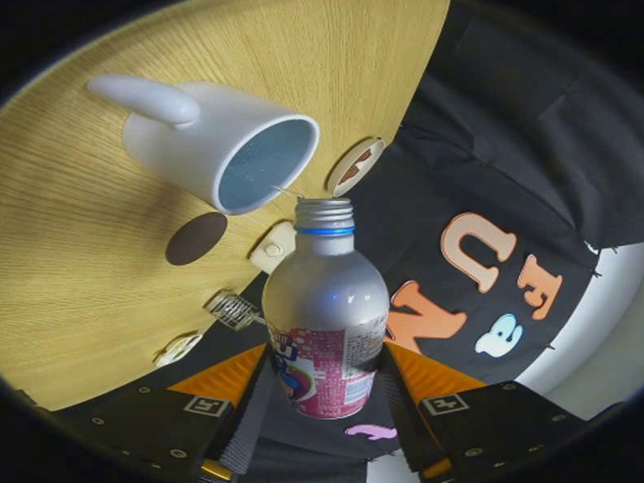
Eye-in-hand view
* **camera range to pixel <499, 236>:** 25.3 in
* **pixel <224, 62> z-depth:** 5.2 in
* **extra depth of pixel <300, 349> over pixel <204, 384>:** 0.9 in
* **pixel <408, 279> range from camera:** 26.5 in
* **straight-line distance pixel <408, 279> to pixel <431, 396>:** 24.7 in
* **distance from camera to pixel <170, 270>:** 11.1 in
* **distance camera to pixel <431, 396>:** 3.0 in
* **pixel <204, 384> distance from pixel <499, 236>:** 31.8 in
